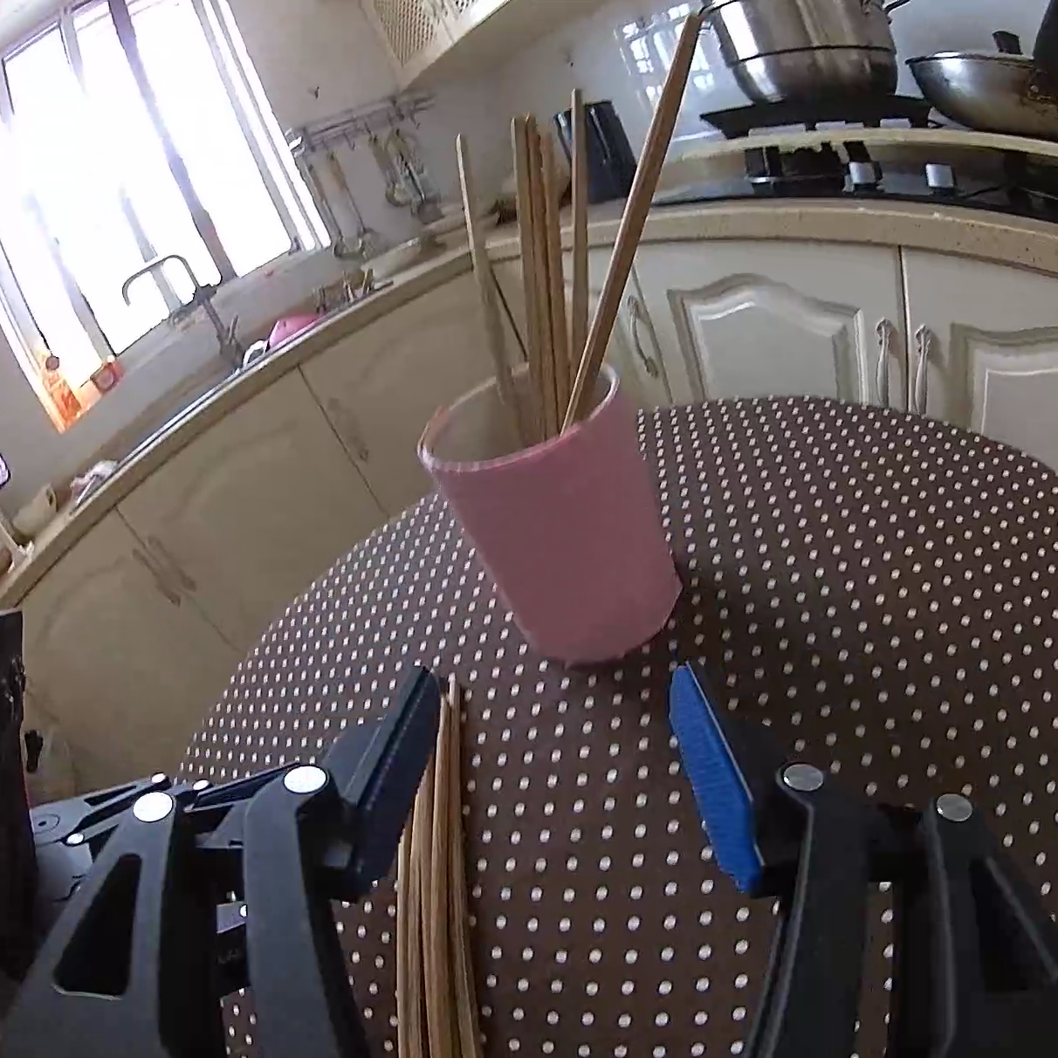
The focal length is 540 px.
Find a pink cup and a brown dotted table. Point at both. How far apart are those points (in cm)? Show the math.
Pink cup: pixel (570, 542), depth ≈ 18.5 cm
Brown dotted table: pixel (944, 611), depth ≈ 17.9 cm
Offset in the image plane ≈ 15.8 cm
Depth offset = 18.5 − 17.9 = 0.6 cm
Distance = √(offset in the image plane² + depth offset²) = √(15.8² + 0.6²) = 15.8 cm
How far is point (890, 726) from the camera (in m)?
0.157
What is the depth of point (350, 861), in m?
0.062
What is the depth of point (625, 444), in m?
0.185
